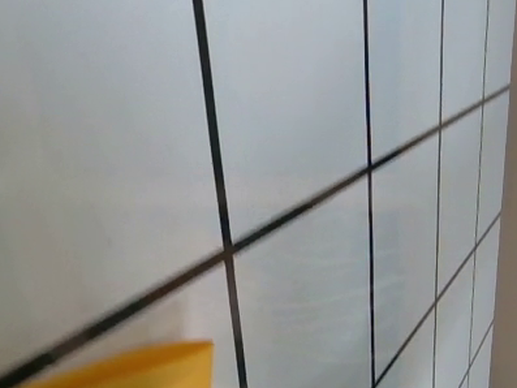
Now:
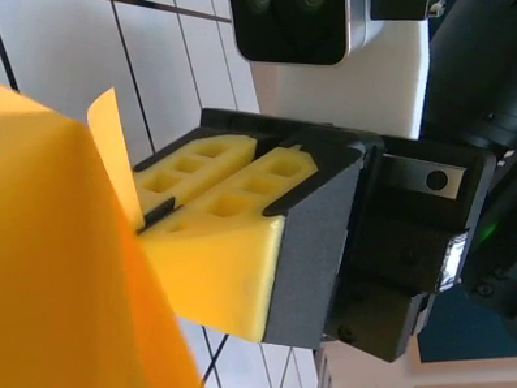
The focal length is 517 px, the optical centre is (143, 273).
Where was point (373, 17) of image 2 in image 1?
out of view
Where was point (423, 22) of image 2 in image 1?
out of view
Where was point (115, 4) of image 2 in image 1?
[372, 175]
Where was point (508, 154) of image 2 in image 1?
out of view
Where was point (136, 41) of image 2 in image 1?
[384, 207]
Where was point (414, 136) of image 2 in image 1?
out of view
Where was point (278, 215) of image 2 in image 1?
out of view
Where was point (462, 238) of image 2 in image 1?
out of view
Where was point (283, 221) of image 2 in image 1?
out of view
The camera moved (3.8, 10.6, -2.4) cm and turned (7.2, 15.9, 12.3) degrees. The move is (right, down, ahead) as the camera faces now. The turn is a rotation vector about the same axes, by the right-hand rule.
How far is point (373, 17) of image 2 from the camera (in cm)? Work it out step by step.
Match in image 1: out of view, so can't triangulate
Depth by eye ≈ 14.9 cm
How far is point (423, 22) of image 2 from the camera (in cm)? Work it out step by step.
Match in image 1: out of view, so can't triangulate
Depth by eye ≈ 15.1 cm
